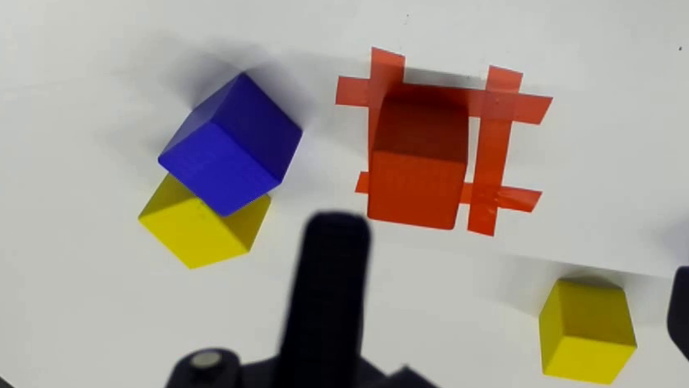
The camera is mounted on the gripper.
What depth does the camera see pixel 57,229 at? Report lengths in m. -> Somewhere near 0.455 meters.
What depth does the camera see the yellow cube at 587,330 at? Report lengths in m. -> Somewhere near 0.359 meters.
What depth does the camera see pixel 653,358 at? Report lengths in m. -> Somewhere near 0.429 meters.
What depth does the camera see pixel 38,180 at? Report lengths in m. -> Somewhere near 0.423 meters.
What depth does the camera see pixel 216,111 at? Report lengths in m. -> Somewhere near 0.300 meters.
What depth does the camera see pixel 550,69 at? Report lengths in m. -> Somewhere near 0.289 meters.
